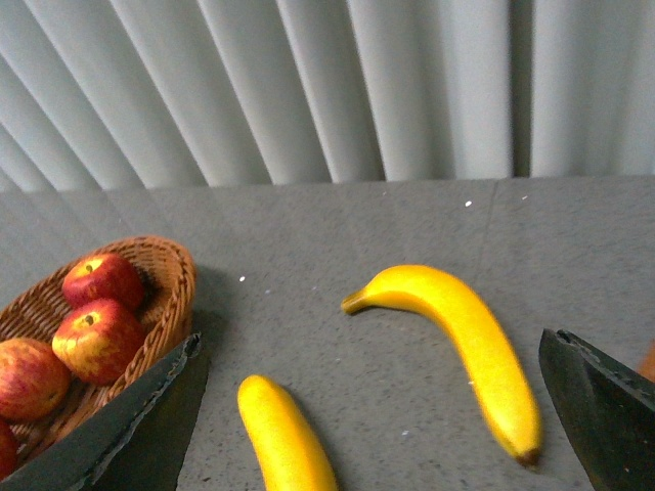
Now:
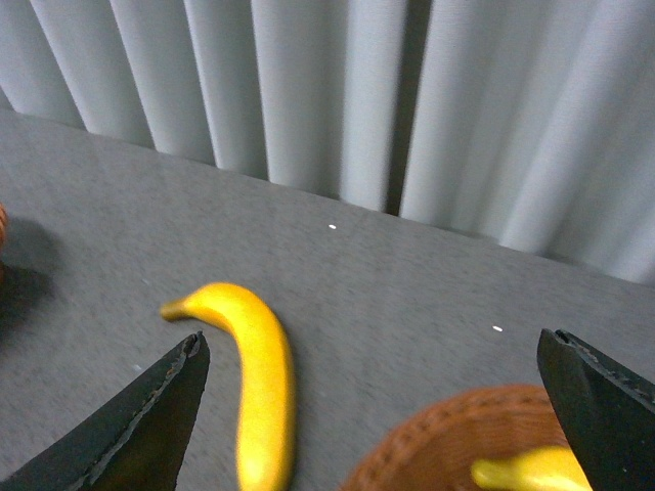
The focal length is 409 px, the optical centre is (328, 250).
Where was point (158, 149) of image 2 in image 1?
[275, 183]
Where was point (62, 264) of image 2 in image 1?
[235, 291]
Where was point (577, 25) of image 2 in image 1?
out of view
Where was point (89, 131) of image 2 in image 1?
[211, 185]
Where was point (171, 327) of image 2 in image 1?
[355, 320]
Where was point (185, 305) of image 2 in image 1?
[365, 295]
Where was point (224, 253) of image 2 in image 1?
[375, 248]
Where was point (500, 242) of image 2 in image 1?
[652, 172]
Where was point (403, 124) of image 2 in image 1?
[519, 83]
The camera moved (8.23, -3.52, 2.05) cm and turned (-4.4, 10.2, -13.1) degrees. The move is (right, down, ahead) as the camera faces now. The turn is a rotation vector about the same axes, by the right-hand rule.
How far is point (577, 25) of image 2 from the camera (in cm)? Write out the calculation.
Same point in image 1: out of view, so can't triangulate
Depth by eye: about 30.8 cm
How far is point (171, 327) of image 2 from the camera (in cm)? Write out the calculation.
Same point in image 1: (355, 320)
Lens distortion: small
Without the rotation = (355, 320) rotated by (4.4, -10.2, 13.1) degrees = (270, 285)
Disparity in x = 270 - 171 = 99 px
Pixels from centre = 270 - 328 = -58 px
Depth = (focal length * move right - pixels from centre * move ahead) / disparity = (409 * 8.23 - (-58) * 2.05) / 99 = (3366.07 - (-118.9)) / 99 = 3484.97 / 99 = 35.2 cm
